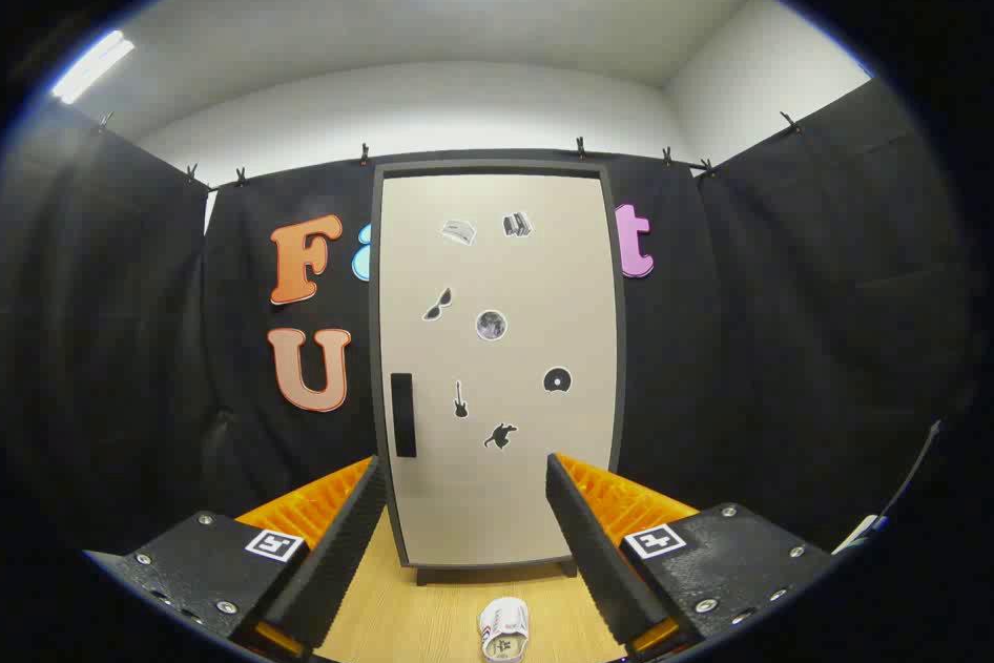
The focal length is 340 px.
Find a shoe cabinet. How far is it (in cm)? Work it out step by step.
Pixel: (498, 367)
Opposite edges: (381, 365), (618, 365)
Apparent span = 618 − 381 = 237 px
Actual span ≈ 33.8 cm
Depth = focal length × actual span / apparent span = 340 × 33.8 / 237 = 48.5 cm
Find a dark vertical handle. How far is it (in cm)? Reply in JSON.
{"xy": [404, 414], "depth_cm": 45.7}
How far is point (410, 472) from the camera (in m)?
0.47
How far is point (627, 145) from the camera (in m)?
1.18
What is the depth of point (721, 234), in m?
0.99
